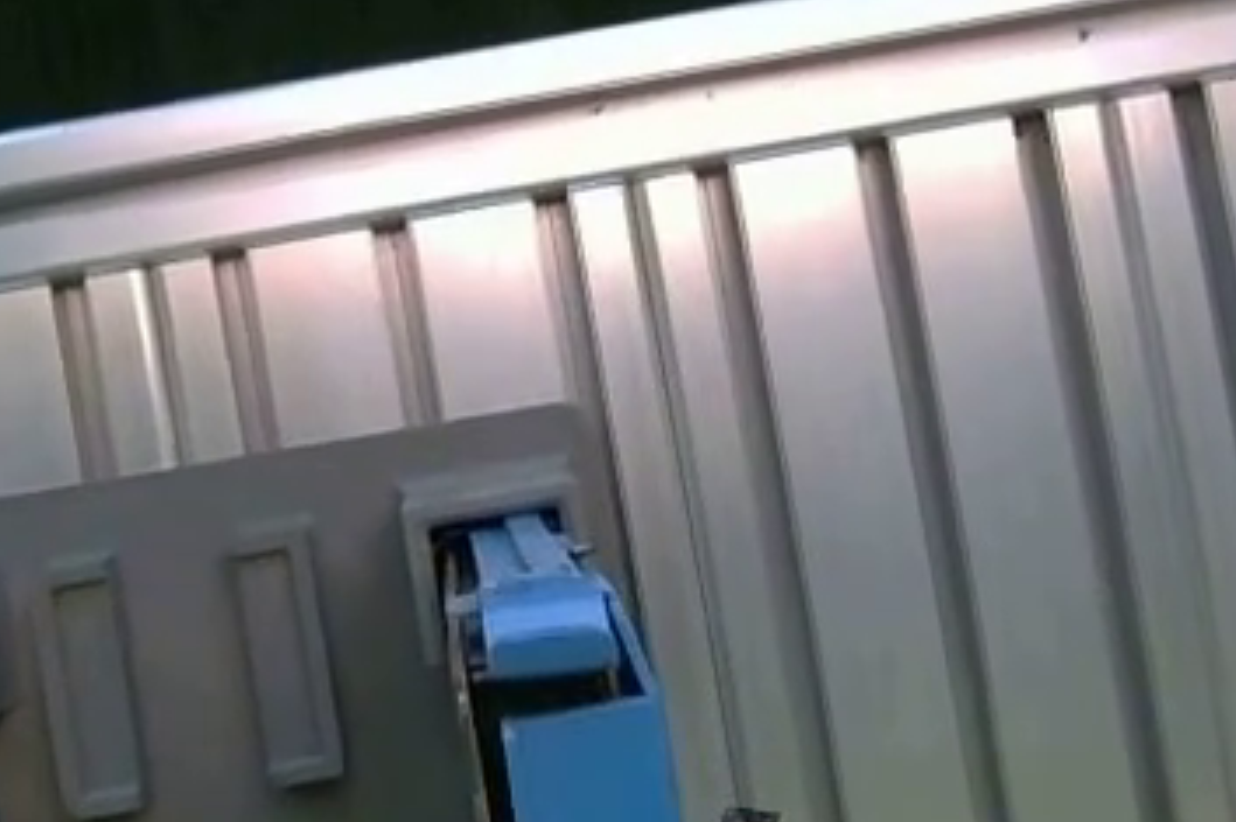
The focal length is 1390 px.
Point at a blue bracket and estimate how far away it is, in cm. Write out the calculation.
Location: (568, 673)
Opposite edges: (498, 730), (660, 696)
Size in pixels = √((660 − 498)² + (730 − 696)²) = 166 px
True size ≈ 2.1 cm
Distance = focal length × true size / size in pixels = 1390 × 2.1 / 166 = 17.6 cm
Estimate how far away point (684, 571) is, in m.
0.334
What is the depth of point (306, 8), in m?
1.158
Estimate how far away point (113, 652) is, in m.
0.318
